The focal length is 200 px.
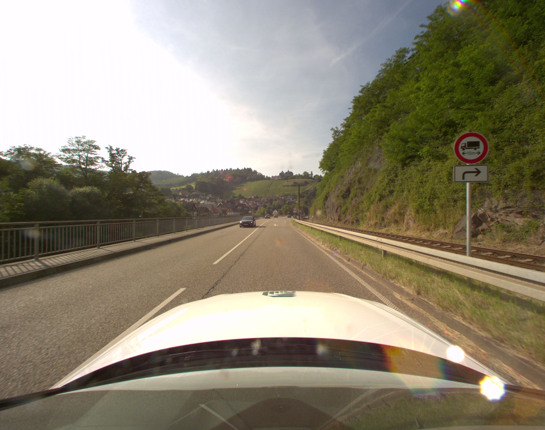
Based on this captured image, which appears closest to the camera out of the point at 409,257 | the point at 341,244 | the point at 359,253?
the point at 409,257

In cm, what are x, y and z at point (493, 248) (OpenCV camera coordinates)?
(925, 147, 868)

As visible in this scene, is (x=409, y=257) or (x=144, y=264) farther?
(x=144, y=264)

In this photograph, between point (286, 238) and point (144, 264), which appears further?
point (286, 238)

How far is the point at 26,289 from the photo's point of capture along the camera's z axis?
4.56m

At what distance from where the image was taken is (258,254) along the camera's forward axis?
26.0 ft

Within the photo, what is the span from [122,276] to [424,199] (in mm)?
18856

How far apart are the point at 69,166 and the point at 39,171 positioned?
9398 mm

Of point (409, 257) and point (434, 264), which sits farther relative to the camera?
point (409, 257)

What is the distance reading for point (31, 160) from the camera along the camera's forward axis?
35.7m

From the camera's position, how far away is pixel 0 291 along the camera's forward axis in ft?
14.3

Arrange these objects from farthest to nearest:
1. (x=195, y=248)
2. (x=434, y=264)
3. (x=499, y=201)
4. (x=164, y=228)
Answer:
1. (x=164, y=228)
2. (x=499, y=201)
3. (x=195, y=248)
4. (x=434, y=264)

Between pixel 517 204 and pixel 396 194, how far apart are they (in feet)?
32.4

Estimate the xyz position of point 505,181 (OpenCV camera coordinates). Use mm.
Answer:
(11645, -1606, 10356)

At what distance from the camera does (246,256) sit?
7.69 m

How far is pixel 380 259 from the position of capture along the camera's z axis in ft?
16.6

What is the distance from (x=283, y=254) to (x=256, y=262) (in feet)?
4.33

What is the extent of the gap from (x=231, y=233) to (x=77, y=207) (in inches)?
1209

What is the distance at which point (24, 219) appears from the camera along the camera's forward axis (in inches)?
1063

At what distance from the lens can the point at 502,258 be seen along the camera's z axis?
7.21 m

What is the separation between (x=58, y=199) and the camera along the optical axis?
2952 cm

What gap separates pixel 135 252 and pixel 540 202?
1811 cm

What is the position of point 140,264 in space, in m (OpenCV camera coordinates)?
(-4.48, 1.66, 6.76)
